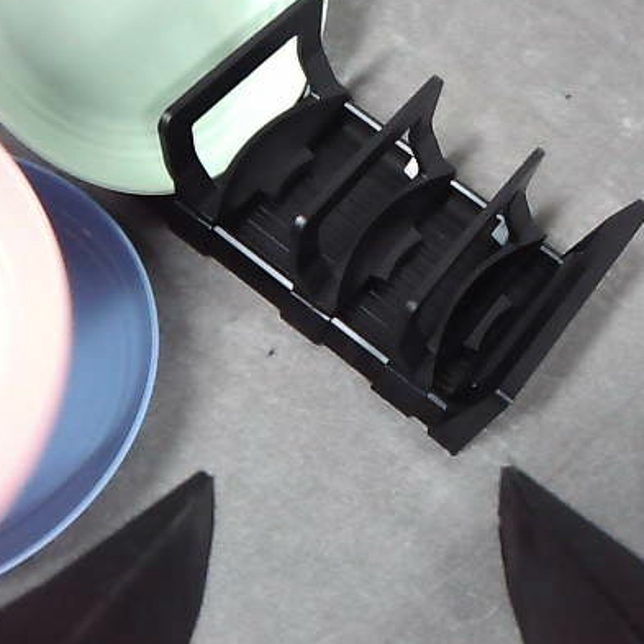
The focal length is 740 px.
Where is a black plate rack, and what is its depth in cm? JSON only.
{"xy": [431, 285], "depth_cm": 28.8}
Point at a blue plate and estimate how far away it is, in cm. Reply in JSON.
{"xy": [115, 310], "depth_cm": 32.6}
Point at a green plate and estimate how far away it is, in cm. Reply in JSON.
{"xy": [77, 28], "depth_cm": 31.6}
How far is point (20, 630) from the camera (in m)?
0.08
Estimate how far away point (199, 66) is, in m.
0.36
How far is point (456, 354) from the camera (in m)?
0.35
